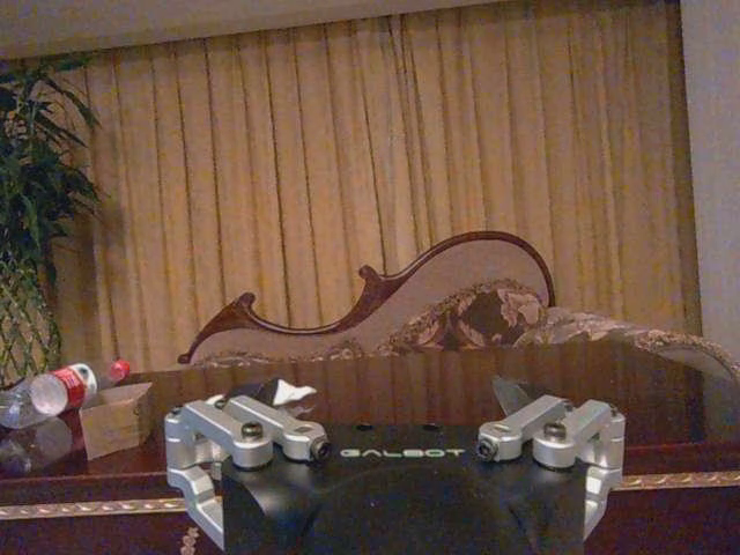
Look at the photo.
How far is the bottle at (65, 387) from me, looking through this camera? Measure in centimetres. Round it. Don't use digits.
sixty-four centimetres
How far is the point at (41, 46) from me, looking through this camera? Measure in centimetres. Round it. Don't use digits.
two hundred forty-two centimetres
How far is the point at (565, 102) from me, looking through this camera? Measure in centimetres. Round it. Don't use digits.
two hundred forty-eight centimetres
